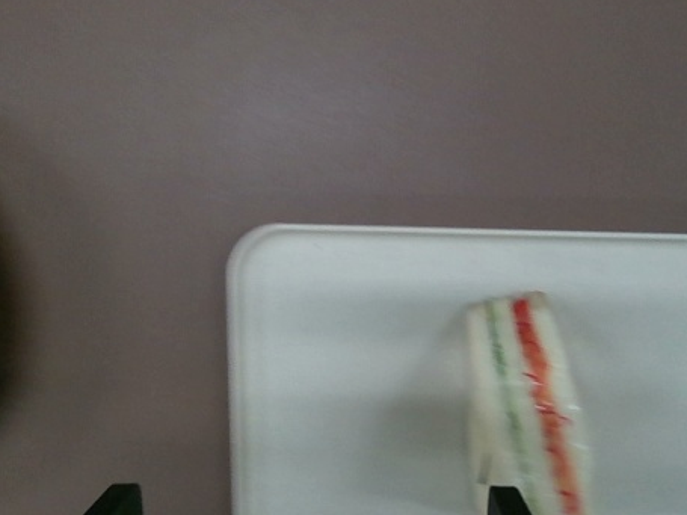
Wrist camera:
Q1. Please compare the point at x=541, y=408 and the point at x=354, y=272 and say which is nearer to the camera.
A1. The point at x=541, y=408.

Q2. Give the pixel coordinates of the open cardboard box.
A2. Not in this picture.

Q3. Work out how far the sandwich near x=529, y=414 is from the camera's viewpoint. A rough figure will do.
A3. Approximately 0.31 metres.

